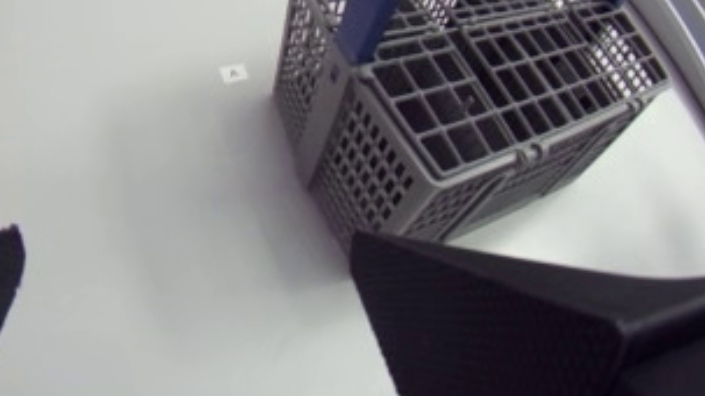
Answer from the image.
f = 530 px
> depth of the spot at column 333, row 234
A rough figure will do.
Measured from the camera, the spot at column 333, row 234 is 32 cm away.
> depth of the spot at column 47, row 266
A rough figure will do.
Measured from the camera, the spot at column 47, row 266 is 26 cm away.
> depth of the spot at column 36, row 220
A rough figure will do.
Measured from the camera, the spot at column 36, row 220 is 27 cm away.
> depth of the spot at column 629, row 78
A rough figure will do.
Measured from the camera, the spot at column 629, row 78 is 28 cm away.
